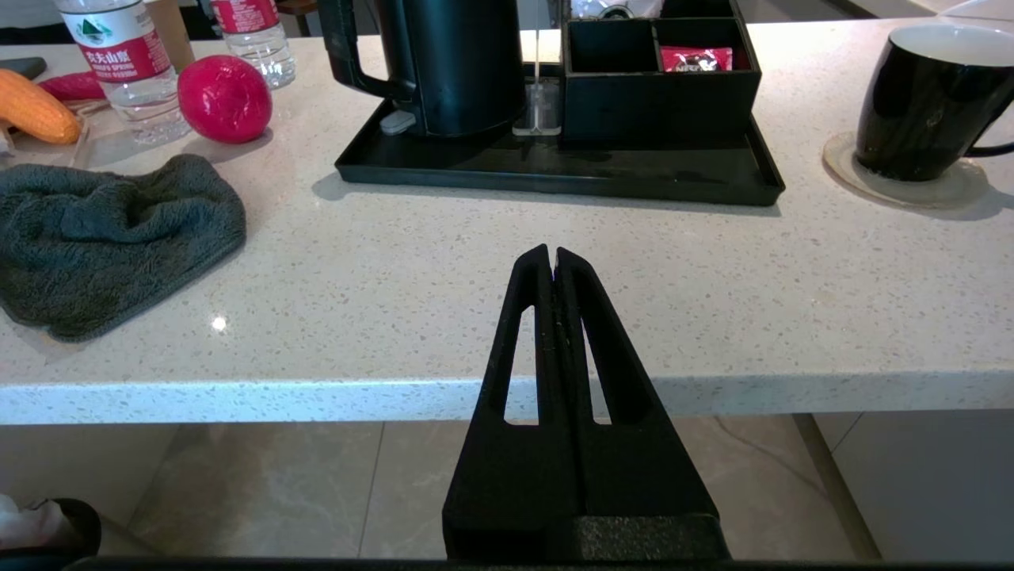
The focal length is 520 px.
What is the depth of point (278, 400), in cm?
30.7
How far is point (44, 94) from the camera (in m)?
0.518
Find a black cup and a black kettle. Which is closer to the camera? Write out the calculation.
Black cup: at (920, 104), depth ~ 37.7 cm
Black kettle: at (468, 63), depth ~ 44.4 cm
Comparison: 37.7 < 44.4
Closer: black cup
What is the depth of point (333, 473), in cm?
118.5
